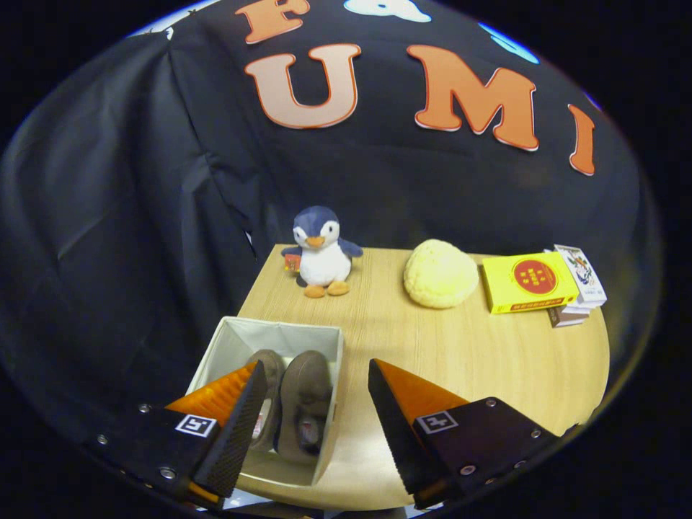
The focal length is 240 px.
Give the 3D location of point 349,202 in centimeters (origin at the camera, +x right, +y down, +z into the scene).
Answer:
(1.6, -21.1, 75.0)

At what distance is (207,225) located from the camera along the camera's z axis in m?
0.78

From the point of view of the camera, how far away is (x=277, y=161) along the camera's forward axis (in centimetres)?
70.0

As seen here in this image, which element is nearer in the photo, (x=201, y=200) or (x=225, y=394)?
(x=225, y=394)

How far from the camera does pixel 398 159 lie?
59.8 cm

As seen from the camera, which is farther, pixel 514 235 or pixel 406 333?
pixel 514 235

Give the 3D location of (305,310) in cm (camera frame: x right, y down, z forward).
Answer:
(-9.5, 13.9, 54.5)

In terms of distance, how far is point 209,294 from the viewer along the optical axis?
0.83m

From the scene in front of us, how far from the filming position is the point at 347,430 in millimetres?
312

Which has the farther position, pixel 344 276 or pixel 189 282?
pixel 189 282

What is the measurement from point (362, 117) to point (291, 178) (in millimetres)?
335

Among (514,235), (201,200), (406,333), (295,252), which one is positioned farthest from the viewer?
(201,200)

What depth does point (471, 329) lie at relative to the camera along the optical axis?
470 mm

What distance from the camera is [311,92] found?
0.49 meters

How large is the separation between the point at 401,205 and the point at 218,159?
0.66 m

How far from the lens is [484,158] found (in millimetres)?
518

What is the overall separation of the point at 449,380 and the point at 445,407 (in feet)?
1.28

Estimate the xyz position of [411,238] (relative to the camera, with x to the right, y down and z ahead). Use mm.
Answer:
(222, -80, 779)

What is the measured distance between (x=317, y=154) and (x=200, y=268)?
63.4 cm

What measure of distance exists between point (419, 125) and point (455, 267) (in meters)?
0.42

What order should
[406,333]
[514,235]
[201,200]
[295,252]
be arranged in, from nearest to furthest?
[406,333] < [295,252] < [514,235] < [201,200]

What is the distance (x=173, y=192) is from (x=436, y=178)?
2.793 ft

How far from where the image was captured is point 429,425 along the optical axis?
6.3cm
